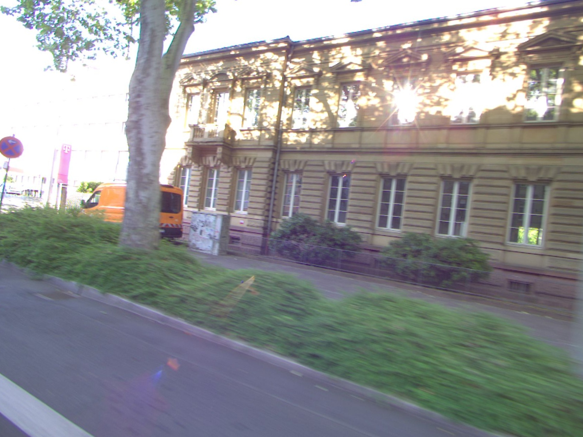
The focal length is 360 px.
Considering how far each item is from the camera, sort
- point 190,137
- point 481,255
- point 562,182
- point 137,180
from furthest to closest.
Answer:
point 190,137
point 562,182
point 481,255
point 137,180

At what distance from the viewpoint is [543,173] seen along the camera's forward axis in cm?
1263

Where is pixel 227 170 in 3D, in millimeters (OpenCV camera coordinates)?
(-3410, -2468, 19218)

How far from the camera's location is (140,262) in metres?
6.21

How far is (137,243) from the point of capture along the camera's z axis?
21.8ft

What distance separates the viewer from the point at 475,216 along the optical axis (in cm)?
1361

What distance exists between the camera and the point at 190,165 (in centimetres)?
2093

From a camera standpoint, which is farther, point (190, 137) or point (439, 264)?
point (190, 137)

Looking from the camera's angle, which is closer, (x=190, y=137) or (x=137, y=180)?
(x=137, y=180)

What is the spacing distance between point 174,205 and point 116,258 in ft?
31.9

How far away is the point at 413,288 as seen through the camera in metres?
11.1

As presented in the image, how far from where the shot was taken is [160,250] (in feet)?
22.2

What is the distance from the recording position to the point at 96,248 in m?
6.84

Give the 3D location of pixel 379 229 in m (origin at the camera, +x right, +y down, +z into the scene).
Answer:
(3.90, 0.49, 15.78)

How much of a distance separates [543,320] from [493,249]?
475cm

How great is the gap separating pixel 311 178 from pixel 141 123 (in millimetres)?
11015

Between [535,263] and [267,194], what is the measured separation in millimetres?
11529

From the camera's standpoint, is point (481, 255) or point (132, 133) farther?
point (481, 255)

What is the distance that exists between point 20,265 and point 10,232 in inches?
53.0

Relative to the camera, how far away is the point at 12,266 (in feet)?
24.2

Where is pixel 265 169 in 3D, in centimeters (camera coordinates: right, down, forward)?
(-128, -234, 1807)

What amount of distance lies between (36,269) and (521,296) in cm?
1435

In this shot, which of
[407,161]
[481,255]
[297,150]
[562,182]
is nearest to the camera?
[481,255]
